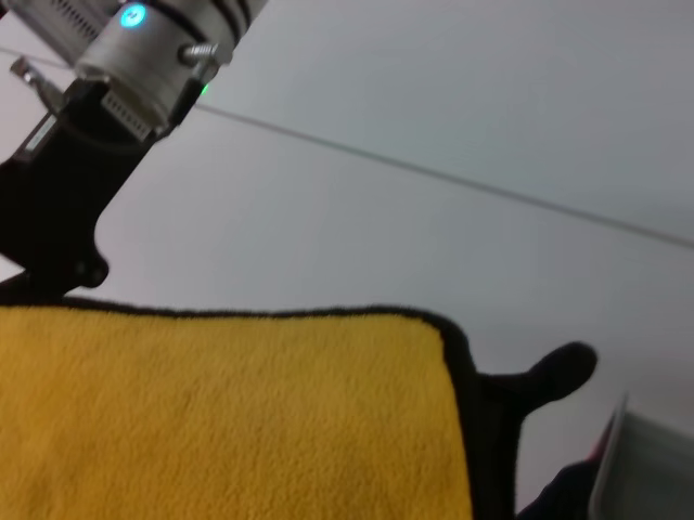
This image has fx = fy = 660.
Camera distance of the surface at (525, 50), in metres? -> Roughly 0.639 metres.
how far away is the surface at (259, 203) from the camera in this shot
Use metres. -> Roughly 0.610 metres.
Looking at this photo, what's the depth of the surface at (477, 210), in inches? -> Roughly 22.3 inches.
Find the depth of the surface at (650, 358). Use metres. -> Roughly 0.484 metres.
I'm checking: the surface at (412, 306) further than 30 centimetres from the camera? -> Yes.
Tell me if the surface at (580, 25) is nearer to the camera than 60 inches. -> Yes.
